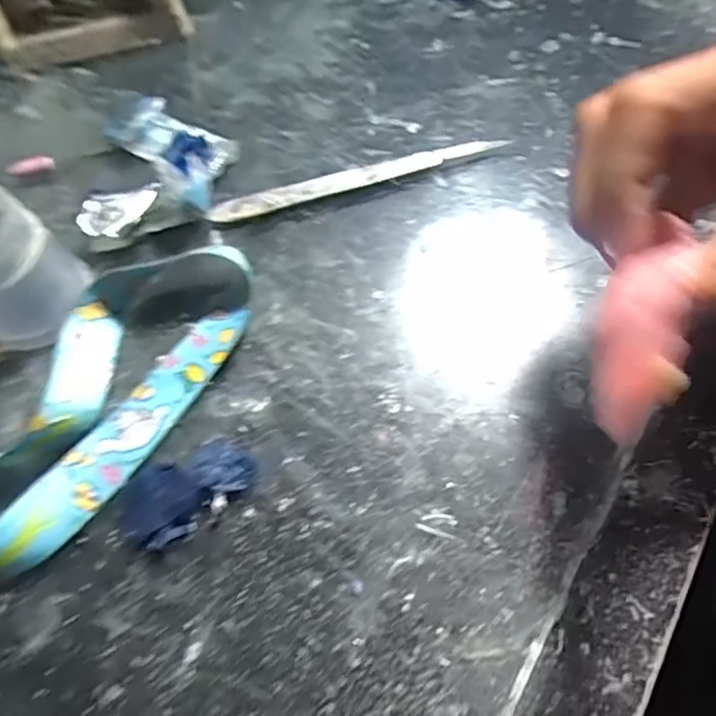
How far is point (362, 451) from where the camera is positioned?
217 millimetres

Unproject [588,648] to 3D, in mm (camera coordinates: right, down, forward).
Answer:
(70, 89, 188)

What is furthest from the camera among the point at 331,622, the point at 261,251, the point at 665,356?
the point at 261,251

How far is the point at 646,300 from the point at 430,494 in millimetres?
95

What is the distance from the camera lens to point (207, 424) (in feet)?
0.731

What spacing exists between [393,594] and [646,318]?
0.112 m

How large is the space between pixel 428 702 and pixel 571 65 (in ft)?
0.910

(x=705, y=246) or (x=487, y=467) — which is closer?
(x=705, y=246)

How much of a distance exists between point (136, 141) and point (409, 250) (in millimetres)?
134

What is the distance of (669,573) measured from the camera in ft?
0.642

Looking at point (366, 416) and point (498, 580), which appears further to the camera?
point (366, 416)

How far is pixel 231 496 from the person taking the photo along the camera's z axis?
0.210m

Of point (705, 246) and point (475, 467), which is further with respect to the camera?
point (475, 467)

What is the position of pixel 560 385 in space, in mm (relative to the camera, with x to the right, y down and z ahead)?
(74, 10, 224)

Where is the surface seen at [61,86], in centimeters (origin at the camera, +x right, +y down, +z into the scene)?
(-14.9, -13.6, 31.0)

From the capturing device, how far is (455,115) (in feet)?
0.937

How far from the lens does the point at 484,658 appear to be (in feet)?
0.613

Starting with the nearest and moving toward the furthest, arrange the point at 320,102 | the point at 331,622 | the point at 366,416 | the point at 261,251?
1. the point at 331,622
2. the point at 366,416
3. the point at 261,251
4. the point at 320,102

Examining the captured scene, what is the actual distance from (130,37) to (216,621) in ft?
0.930

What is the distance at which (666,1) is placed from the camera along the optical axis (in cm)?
31.6

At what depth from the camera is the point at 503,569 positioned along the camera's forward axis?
7.75 inches

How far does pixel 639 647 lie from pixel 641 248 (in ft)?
0.392

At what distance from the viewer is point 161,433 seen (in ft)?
0.729
